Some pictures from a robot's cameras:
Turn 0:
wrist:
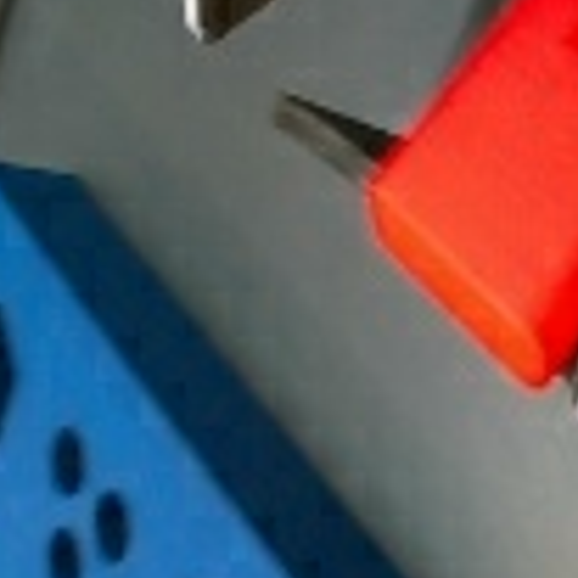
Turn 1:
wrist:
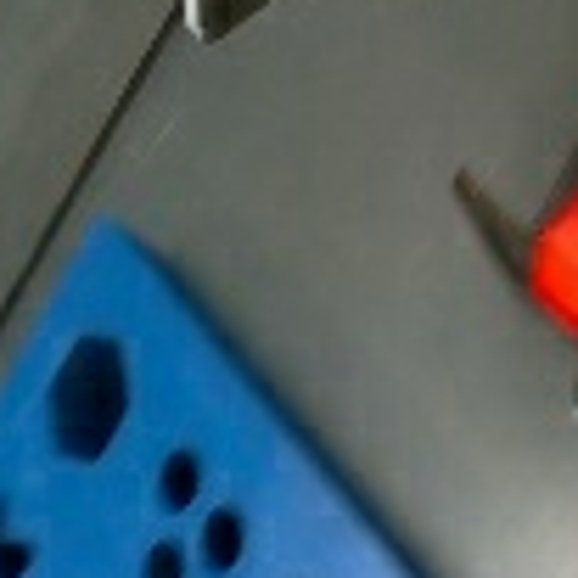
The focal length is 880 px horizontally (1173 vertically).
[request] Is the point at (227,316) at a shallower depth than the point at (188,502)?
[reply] No
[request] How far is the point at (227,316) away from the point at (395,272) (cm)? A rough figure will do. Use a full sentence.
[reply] The distance from the point at (227,316) to the point at (395,272) is 8 centimetres.
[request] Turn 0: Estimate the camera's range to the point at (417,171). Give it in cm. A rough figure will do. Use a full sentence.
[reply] The distance from the camera to the point at (417,171) is 20 centimetres.
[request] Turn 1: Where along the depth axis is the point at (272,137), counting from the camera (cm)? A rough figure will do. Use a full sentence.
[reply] Relative to the camera, the point at (272,137) sits at a depth of 41 centimetres.
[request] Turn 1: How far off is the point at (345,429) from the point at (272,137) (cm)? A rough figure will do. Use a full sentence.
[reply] The real-world distance between the point at (272,137) and the point at (345,429) is approximately 11 centimetres.
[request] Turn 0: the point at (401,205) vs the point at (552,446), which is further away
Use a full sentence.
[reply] In terms of distance to the camera, between the point at (401,205) and the point at (552,446) the larger belongs to the point at (552,446).
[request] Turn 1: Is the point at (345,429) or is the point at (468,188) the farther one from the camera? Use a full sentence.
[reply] In terms of distance to the camera, between the point at (345,429) and the point at (468,188) the larger belongs to the point at (345,429).
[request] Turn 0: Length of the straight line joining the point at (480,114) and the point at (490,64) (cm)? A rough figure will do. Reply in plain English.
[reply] Straight-line distance, the point at (480,114) to the point at (490,64): 1 centimetre.
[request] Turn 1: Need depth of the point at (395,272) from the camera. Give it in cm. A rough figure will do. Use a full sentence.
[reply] The range from the camera to the point at (395,272) is 37 centimetres.
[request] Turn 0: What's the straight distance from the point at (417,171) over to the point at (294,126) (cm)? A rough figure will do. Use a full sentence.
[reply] The direct distance between the point at (417,171) and the point at (294,126) works out to 4 centimetres.
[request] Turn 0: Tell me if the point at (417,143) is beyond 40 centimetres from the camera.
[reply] No
